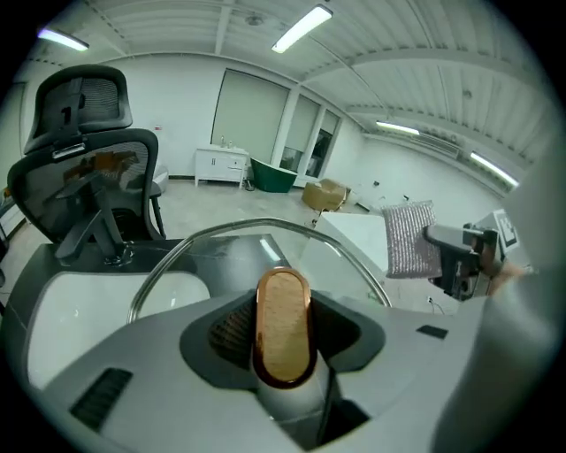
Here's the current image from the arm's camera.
Prompt: The surface at 231,192 from the surface at 359,120, distance?
a) 6.9 feet b) 32.5 feet c) 70.8 feet d) 15.0 feet
Response: d

Prompt: Estimate the camera's range to the surface at 292,176.
a) 4.1 feet b) 10.2 feet c) 6.5 feet
Response: b

Prompt: Depth difference? the surface at 359,120 vs. the surface at 219,166.
a) 3.0 feet b) 1.5 feet c) 12.2 feet d) 6.1 feet
Response: a

Prompt: What is the depth value of the surface at 231,192?
a) 8.4 feet b) 5.5 feet c) 3.7 feet
Response: a

